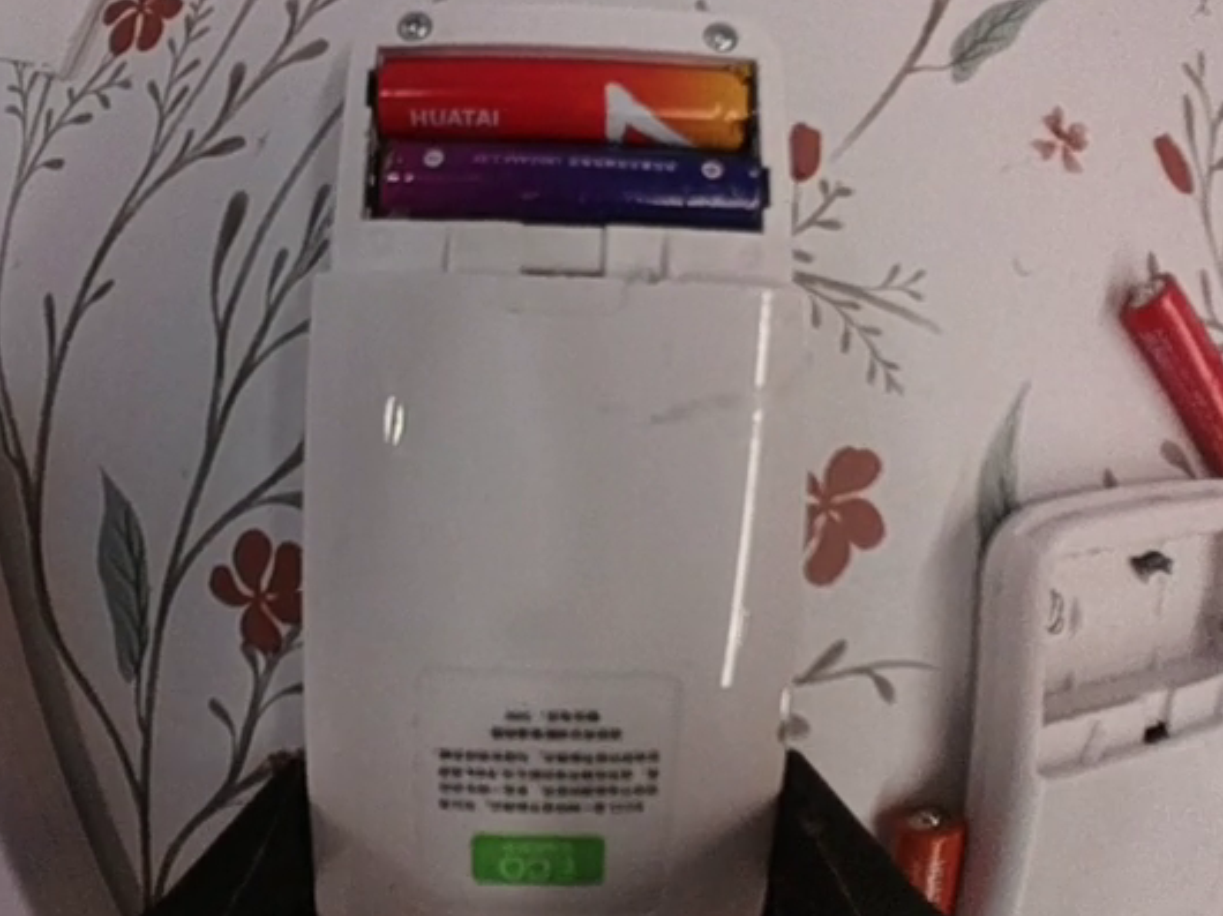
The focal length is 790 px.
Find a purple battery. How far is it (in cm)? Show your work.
Pixel: (425, 181)
Edges: (377, 177), (767, 192)
Size in pixels = sqrt((767 - 377)**2 + (192 - 177)**2) = 390 px
Actual size ~ 4.4 cm
Distance = focal length * actual size / size in pixels = 790 * 4.4 / 390 = 8.9 cm
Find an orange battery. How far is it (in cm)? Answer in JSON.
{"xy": [536, 100], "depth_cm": 8.5}
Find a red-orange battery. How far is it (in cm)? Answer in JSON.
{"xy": [1157, 314], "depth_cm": 8.8}
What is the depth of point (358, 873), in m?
0.077
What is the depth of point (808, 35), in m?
0.099
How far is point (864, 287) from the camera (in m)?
0.097
